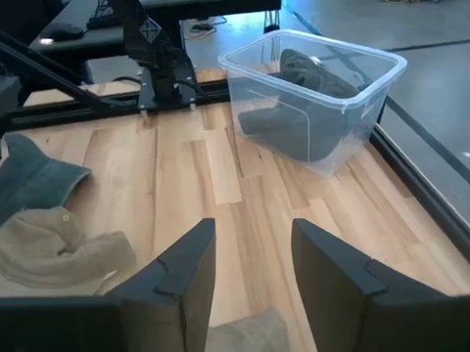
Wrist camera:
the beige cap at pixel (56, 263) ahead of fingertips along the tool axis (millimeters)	206
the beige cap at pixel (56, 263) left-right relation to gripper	left
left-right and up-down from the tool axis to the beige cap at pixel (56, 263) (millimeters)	left 205, down 161
